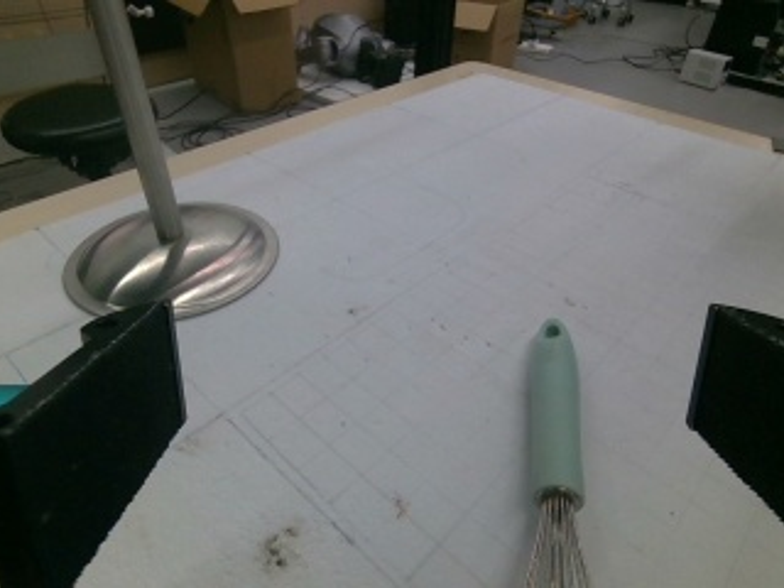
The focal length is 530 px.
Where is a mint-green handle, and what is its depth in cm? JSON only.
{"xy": [557, 471], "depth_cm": 22.8}
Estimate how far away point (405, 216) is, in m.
0.440
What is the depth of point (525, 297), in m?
0.362
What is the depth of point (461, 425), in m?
0.278
